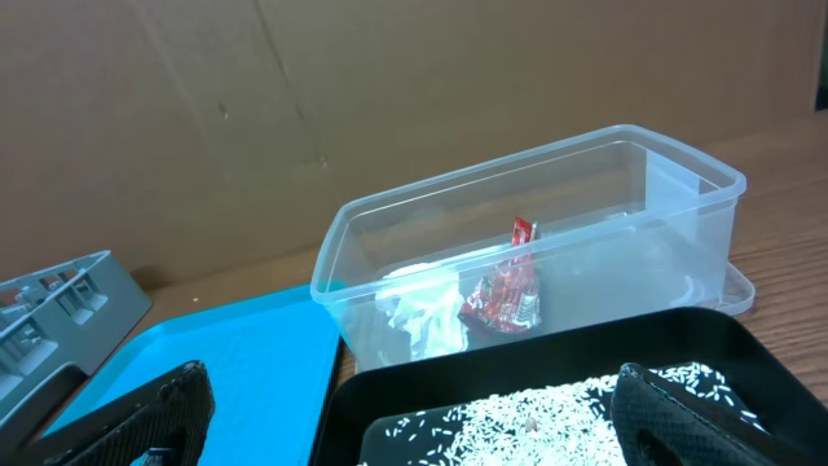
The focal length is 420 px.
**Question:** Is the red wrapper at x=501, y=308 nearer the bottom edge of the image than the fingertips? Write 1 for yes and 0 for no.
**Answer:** 0.

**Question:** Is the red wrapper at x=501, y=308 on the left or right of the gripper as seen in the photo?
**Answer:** Right.

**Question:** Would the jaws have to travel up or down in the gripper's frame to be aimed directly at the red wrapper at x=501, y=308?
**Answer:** Down.

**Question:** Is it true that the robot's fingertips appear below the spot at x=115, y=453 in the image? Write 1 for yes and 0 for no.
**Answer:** 0.

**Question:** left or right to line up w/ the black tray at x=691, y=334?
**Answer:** Right.

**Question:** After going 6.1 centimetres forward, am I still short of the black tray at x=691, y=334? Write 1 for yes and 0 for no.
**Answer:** 1

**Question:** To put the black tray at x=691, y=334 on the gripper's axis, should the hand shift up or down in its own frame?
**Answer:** Down.

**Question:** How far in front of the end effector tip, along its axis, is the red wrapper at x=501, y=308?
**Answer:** 18.6 centimetres.

